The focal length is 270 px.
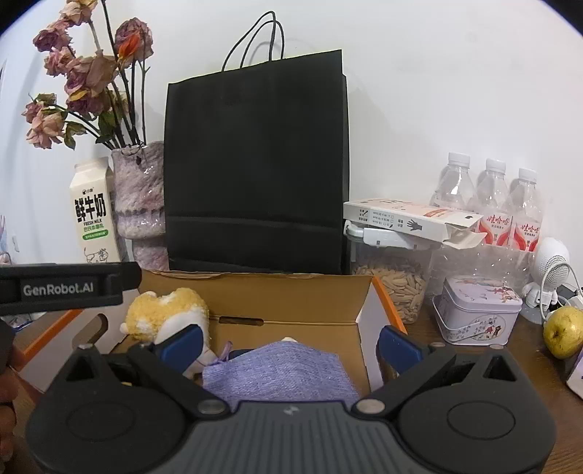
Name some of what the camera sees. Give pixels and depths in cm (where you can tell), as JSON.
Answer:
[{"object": "small printed tin", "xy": [477, 310], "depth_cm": 25.5}, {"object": "dark wooden tabletop", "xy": [526, 348]}, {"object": "purple knitted pouch", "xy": [281, 372], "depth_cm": 20.1}, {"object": "yellow-green fruit", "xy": [563, 332]}, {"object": "flat white carton", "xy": [408, 219], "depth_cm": 25.9}]

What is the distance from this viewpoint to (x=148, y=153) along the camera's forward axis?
330 mm

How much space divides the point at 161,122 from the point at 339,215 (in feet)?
1.294

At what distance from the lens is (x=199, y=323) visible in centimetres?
26.0

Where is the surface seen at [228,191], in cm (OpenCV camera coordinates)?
(-7.8, -8.8, 31.9)

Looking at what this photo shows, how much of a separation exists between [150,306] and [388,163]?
0.365m

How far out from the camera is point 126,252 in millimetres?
417

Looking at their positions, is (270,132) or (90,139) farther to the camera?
(90,139)

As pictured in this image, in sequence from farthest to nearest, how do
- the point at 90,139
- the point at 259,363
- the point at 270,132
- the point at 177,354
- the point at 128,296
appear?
the point at 90,139 > the point at 128,296 > the point at 270,132 > the point at 259,363 > the point at 177,354

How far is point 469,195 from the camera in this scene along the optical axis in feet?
1.025

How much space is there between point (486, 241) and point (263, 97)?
338 mm

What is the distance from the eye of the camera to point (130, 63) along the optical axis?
228 mm

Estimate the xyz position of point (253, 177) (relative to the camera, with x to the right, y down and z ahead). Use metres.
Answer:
(-0.045, -0.100, 0.303)

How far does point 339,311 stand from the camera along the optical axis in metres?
0.321

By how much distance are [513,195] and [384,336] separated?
0.356 m

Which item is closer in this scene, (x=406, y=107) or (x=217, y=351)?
(x=217, y=351)

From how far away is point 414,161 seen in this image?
1.127 ft

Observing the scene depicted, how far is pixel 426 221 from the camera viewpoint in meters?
0.245
